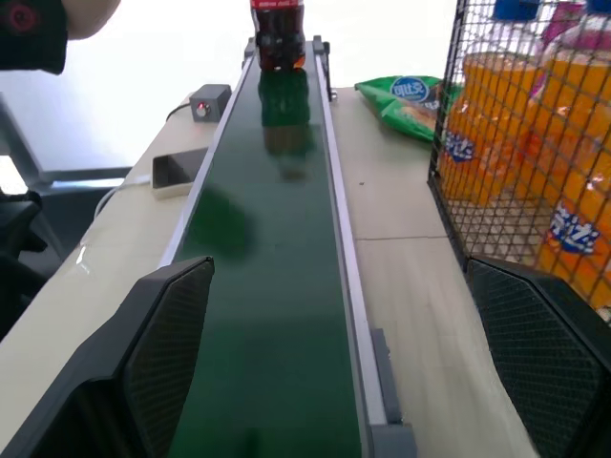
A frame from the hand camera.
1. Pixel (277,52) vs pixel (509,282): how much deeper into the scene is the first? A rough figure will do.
Around 383 millimetres deeper.
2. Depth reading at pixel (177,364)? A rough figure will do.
74 millimetres, roughly.
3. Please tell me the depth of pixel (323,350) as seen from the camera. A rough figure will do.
I'd say 148 millimetres.
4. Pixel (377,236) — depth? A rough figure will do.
306 millimetres from the camera.
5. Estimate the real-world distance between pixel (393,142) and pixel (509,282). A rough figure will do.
Best guess: 381 millimetres.
